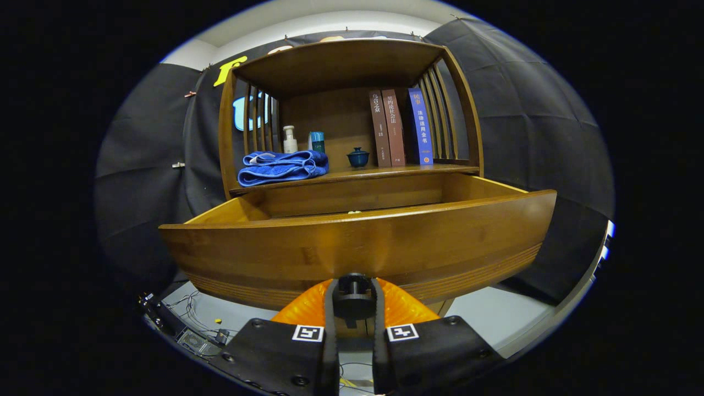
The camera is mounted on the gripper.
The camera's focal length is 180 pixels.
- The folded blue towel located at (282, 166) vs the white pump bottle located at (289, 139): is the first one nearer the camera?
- yep
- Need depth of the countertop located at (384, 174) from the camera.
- 30.9 cm
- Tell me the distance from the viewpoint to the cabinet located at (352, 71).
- 41.7 cm
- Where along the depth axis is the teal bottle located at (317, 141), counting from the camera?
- 49.9 cm
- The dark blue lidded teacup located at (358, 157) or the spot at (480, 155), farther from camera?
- the dark blue lidded teacup located at (358, 157)
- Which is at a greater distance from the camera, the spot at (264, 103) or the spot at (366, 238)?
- the spot at (264, 103)
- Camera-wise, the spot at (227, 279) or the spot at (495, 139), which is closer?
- the spot at (227, 279)
